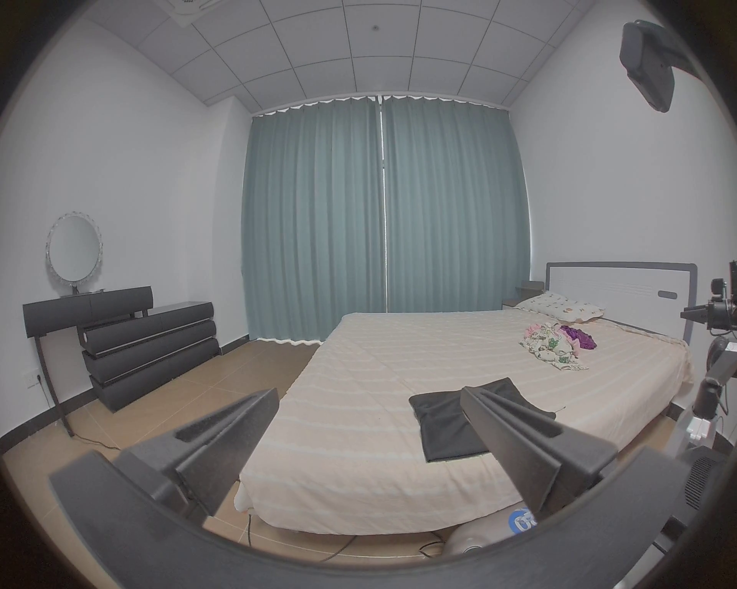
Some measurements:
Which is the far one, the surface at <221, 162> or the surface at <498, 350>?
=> The surface at <221, 162>, it's more distant.
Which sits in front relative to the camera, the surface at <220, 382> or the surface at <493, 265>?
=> The surface at <220, 382> is the nearer one.
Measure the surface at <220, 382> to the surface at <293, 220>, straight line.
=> It's about 5.5 ft.
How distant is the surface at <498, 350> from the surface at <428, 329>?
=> Best guess: 1.5 ft.
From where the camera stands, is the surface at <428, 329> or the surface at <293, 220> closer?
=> The surface at <428, 329>, it seems.
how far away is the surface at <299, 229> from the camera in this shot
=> Roughly 6.6 ft from the viewpoint.
